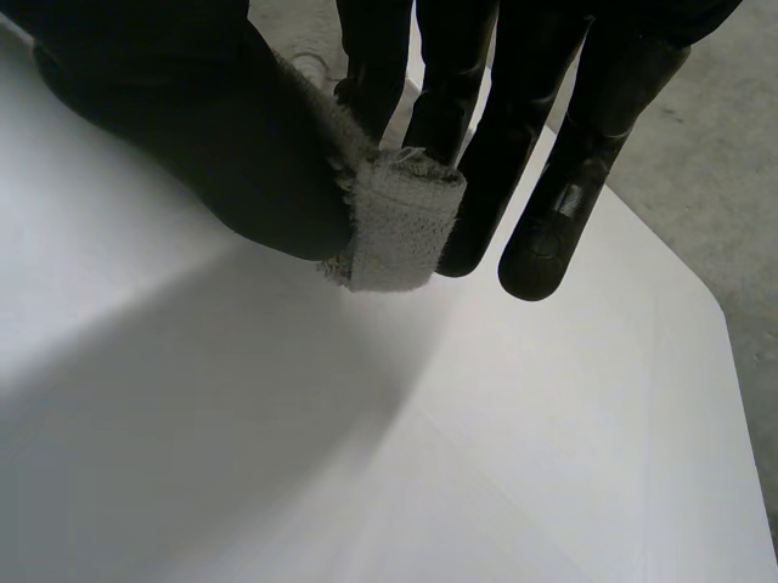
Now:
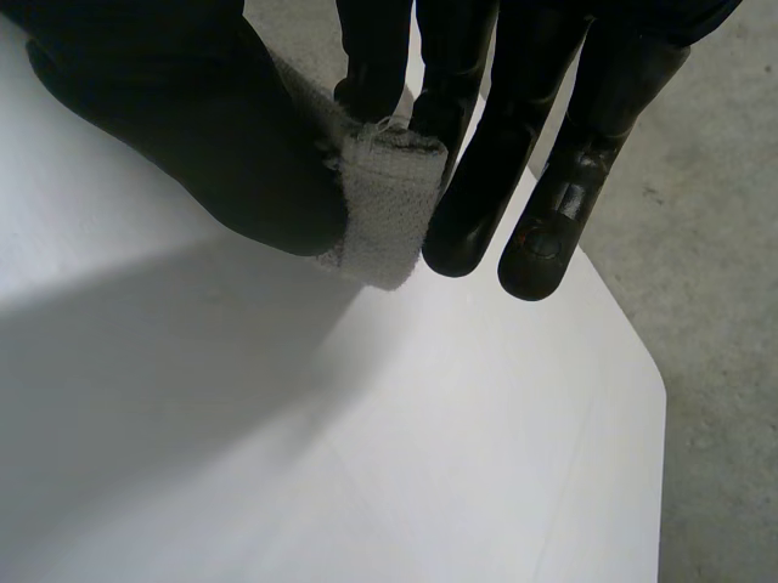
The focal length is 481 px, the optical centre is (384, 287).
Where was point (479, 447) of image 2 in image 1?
[562, 395]
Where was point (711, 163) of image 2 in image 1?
[727, 66]
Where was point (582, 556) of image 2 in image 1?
[686, 485]
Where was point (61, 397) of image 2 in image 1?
[168, 416]
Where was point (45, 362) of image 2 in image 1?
[145, 385]
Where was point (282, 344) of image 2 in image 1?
[355, 328]
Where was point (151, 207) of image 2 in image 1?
[199, 219]
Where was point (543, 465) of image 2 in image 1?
[627, 402]
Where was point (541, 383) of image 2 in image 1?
[603, 322]
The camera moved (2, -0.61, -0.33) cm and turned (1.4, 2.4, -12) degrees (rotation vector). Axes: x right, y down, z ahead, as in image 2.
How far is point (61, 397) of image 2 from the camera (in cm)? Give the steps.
In image 1: (168, 416)
Lens distortion: small
With the camera's turn undone = (168, 416) rotated by (-1.4, -2.4, 12) degrees = (118, 380)
Parallax in x = 118 - 61 = 57 px
Pixels from centre = 118 - 384 = -266 px
Depth = (focal length * move right - pixels from centre * move ahead) / parallax = (481 * 2 - (-266) * (-0.33)) / 57 = (962 - 87.78) / 57 = 874.22 / 57 = 15.3 cm
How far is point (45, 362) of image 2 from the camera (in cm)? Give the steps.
In image 1: (145, 385)
Lens distortion: small
With the camera's turn undone = (145, 385) rotated by (-1.4, -2.4, 12) degrees = (101, 344)
Parallax in x = 101 - 45 = 56 px
Pixels from centre = 101 - 384 = -283 px
Depth = (focal length * move right - pixels from centre * move ahead) / parallax = (481 * 2 - (-283) * (-0.33)) / 56 = (962 - 93.39) / 56 = 868.61 / 56 = 15.5 cm
